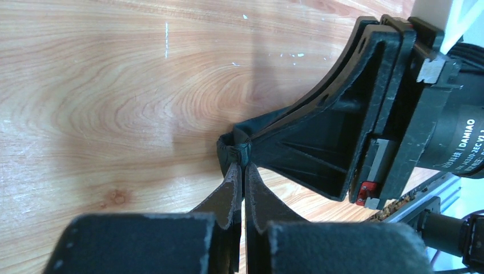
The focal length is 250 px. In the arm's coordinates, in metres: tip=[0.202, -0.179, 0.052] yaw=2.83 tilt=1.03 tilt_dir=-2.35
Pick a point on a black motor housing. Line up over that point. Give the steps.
Black motor housing: at (456, 131)
Spot straight below the gripper: (207, 161)
Error right in the image: about 0.062 m
Error up in the image: about 0.023 m
Image right, in the arm's axes = (cos(yaw), sin(yaw)) = (cos(2.83), sin(2.83)) = (-0.952, 0.307)
Image up, in the arm's axes = (-sin(yaw), cos(yaw)) = (-0.307, -0.952)
Move = error right * image right + error up * image up = 0.062 * (-0.952, 0.307) + 0.023 * (-0.307, -0.952) = (-0.066, -0.003) m
Goal = tip + move = (0.202, -0.179) + (-0.066, -0.003) = (0.136, -0.182) m
Length of the move = sqrt((-0.066)^2 + (-0.003)^2) = 0.066 m
Lined up before moving (within 0.02 m)? 0.066 >= 0.02, so no
